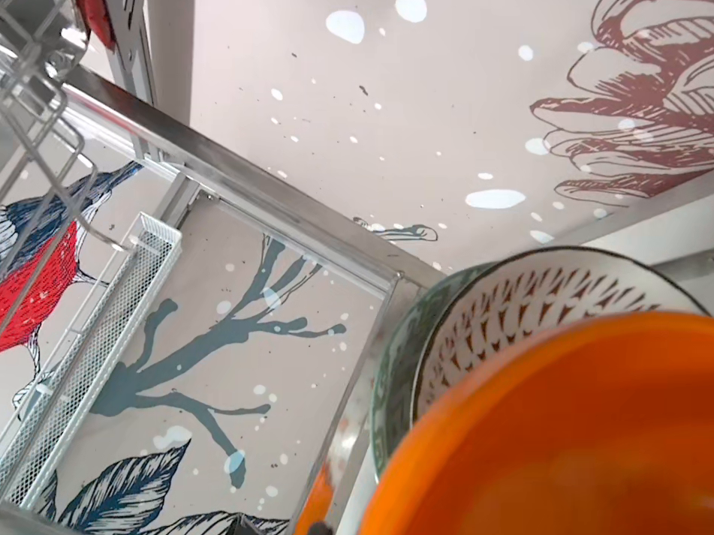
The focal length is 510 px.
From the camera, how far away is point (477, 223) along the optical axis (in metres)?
0.531

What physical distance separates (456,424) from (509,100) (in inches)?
13.46

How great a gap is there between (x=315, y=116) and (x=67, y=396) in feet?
1.331

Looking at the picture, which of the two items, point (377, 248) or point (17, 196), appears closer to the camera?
point (377, 248)

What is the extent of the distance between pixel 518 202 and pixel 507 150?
0.065m

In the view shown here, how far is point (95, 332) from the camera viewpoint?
59.7cm

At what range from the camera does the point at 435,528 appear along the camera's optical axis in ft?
0.363

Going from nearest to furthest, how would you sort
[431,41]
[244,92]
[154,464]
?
[431,41] → [244,92] → [154,464]

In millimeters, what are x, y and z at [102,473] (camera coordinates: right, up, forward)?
(-303, -229, 605)

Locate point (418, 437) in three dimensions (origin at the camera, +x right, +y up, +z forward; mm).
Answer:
(10, -25, 82)

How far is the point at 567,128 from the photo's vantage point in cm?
37.0

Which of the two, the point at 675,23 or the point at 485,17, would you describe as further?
the point at 485,17

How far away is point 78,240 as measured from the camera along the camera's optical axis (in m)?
0.644

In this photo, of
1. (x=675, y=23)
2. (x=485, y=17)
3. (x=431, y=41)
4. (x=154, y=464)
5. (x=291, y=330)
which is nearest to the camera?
(x=675, y=23)

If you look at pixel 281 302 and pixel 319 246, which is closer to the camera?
pixel 319 246

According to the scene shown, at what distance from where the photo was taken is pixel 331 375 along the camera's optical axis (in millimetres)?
701

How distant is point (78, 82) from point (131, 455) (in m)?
0.513

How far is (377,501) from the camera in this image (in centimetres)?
7.9

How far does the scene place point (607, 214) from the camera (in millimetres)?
422

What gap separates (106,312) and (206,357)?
0.132 metres

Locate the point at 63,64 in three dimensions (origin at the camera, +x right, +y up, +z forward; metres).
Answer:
(-0.129, 0.084, 0.219)

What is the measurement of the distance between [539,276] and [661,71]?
202mm

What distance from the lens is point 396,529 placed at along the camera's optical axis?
7.6 centimetres
